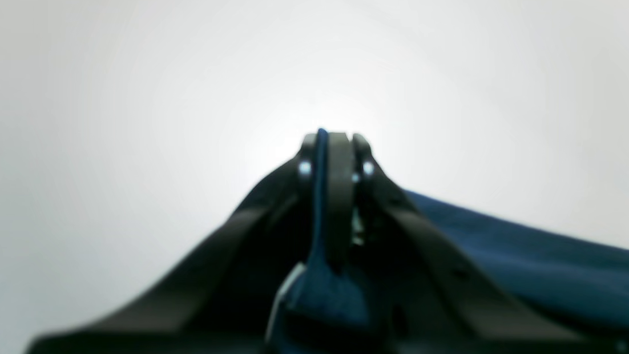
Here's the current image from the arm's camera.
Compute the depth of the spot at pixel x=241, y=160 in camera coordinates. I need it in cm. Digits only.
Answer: 16.8
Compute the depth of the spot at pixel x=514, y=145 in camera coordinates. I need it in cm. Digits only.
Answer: 18.1
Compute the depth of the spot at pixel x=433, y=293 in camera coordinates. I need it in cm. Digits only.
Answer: 6.0
